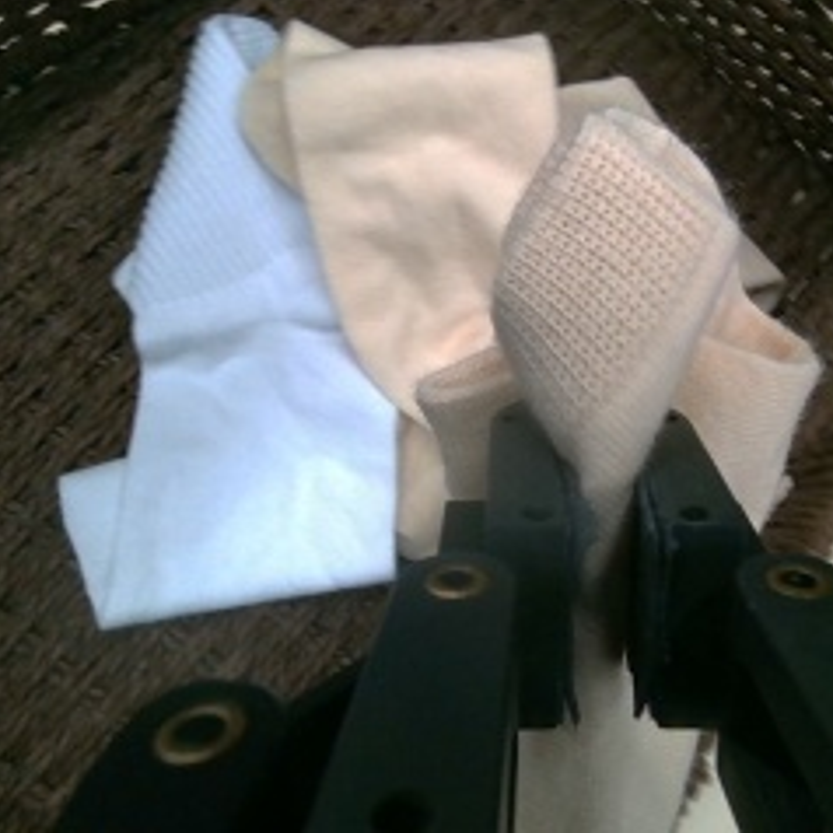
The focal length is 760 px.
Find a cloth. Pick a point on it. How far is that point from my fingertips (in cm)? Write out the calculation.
Where the fingertips would meet: pixel (580, 456), depth ~ 11.2 cm
Cloth: pixel (236, 516), depth ~ 22.5 cm
Ahead = object depth - fingertip depth = 22.5 - 11.2 = 11.3 cm
Right of the fingertips ~ -9.1 cm
Down from the fingertips ~ 2.4 cm
Distance = sqrt(ahead**2 + right**2 + down**2) = sqrt(11.3**2 + (-9.1)**2 + 2.4**2) = 14.7 cm
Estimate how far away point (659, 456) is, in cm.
9.4
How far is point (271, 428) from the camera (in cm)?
23.4
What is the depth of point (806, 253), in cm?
30.4
